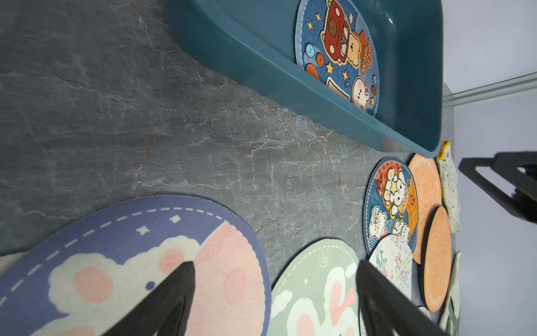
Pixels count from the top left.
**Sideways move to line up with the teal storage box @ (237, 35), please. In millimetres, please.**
16 millimetres left

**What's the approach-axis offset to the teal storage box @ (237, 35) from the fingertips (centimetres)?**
Approx. 5.0 centimetres

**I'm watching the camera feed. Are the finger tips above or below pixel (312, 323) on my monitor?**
Above

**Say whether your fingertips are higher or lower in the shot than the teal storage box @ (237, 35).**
Lower

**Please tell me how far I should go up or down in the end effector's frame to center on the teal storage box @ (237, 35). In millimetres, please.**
100 millimetres up

